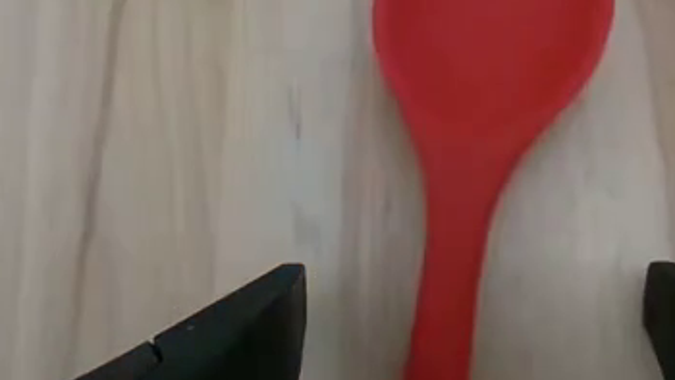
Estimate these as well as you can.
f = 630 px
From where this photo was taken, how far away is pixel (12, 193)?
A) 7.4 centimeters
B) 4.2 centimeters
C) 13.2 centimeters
C
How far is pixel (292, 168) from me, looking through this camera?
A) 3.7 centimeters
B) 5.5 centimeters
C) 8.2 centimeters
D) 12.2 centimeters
D
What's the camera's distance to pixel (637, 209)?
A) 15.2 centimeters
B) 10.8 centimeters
B
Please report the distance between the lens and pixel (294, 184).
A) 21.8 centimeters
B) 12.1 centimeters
B
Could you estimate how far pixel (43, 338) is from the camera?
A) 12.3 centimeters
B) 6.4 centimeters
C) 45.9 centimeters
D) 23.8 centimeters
A
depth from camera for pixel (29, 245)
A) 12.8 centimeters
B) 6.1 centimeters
A
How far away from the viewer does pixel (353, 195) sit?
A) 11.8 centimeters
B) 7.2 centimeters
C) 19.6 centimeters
A
